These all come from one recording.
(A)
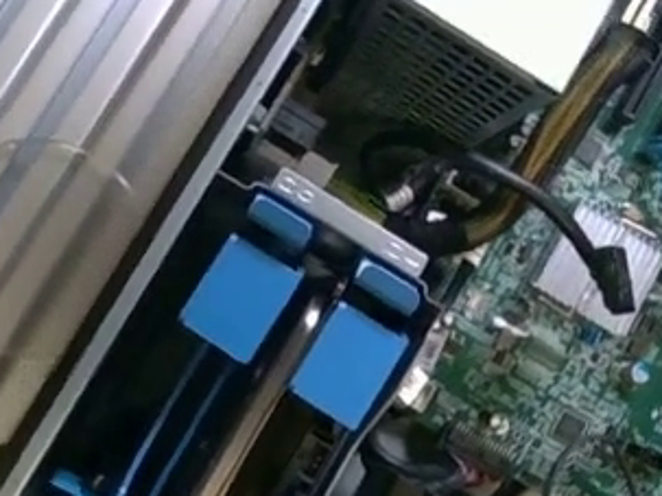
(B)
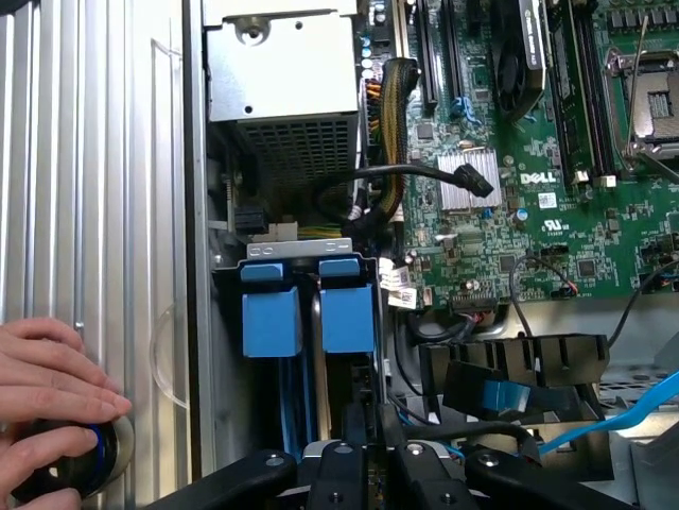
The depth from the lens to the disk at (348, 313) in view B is 17.3 cm.
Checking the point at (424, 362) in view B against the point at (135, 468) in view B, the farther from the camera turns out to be the point at (135, 468) in view B.
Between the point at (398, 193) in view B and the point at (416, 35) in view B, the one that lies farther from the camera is the point at (416, 35) in view B.
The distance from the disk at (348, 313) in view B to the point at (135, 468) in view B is 26.1 cm.
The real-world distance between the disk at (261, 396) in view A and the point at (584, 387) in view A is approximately 19.9 cm.
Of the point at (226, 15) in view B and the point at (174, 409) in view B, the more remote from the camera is the point at (174, 409) in view B.
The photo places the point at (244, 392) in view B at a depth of 20.3 cm.
